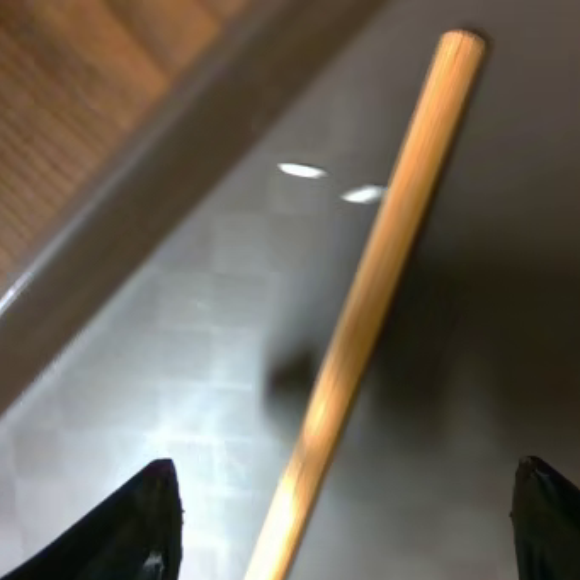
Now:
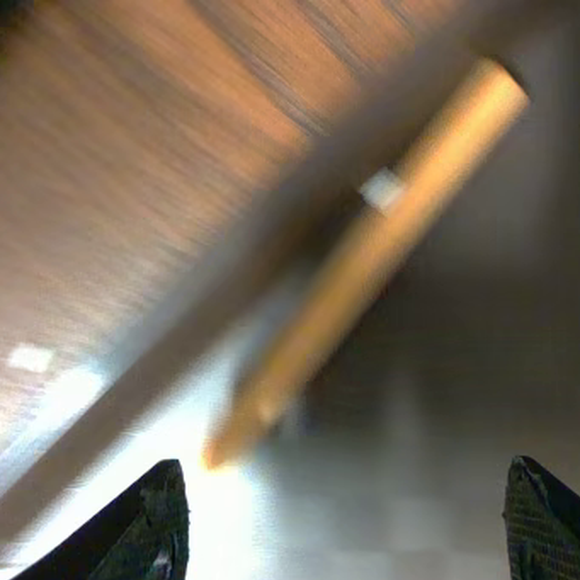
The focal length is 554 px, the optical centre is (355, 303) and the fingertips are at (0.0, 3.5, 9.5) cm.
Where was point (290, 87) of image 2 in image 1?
[169, 49]
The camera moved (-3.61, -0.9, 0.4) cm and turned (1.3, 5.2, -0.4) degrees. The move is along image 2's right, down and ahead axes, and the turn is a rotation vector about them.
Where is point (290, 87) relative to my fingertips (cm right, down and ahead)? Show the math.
In image 1: (169, 49)
Lens distortion: small
Corrected for the turn = (169, 49) rotated by (-1.3, -5.2, 0.4) degrees = (115, 54)
Parallax in x = 115 - 290 = -175 px
Pixels from centre = 115 - 355 = -240 px
Depth = (focal length * move right - pixels from centre * move ahead) / parallax = (554 * (-3.61) - (-240) * 0.4) / (-175) = (-1999.94 - (-96)) / (-175) = -1903.94 / (-175) = 10.9 cm
Right of the camera = (x - centre x) * depth / focal length = (290 - 355) * 10.9 / 554 = -1.3 cm
Down from the camera = (y - centre y) * depth / focal length = (87 - 303) * 10.9 / 554 = -4.2 cm
Offset = (right, down, depth) - fingertips = (-1.3, -4.2, 10.9) - (0.0, 3.5, 9.5) = (-1.3, -7.7, 1.4) cm
Would the fingertips close on that exact spot? no
